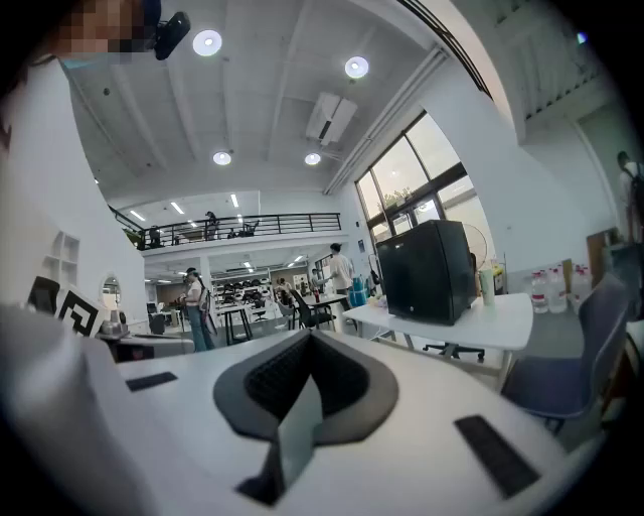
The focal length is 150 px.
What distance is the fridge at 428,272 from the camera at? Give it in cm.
60.9 cm
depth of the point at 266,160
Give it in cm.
572.5 cm
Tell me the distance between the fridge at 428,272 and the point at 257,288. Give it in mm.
5006 mm
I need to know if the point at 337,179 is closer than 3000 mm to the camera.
No
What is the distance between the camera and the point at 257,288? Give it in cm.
487.3 cm
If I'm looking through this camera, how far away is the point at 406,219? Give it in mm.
3967 mm
